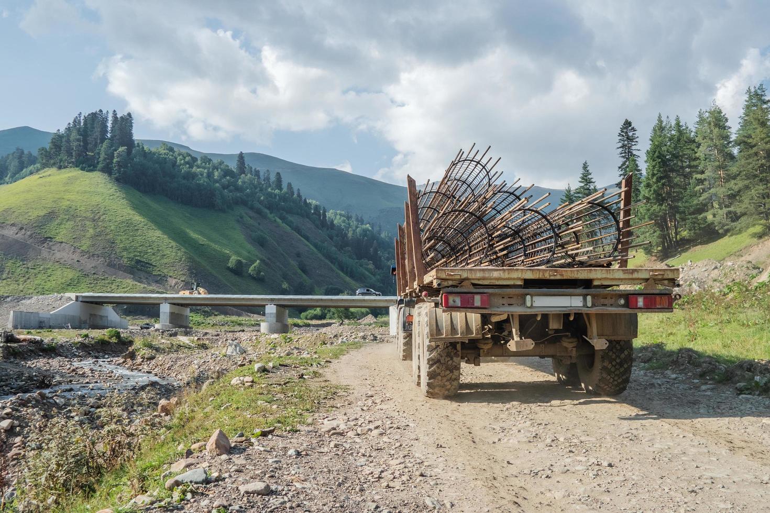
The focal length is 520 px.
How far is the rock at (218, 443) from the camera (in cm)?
505.1
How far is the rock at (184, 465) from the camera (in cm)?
474.6
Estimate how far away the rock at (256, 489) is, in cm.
390.4
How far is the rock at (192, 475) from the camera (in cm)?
419.9
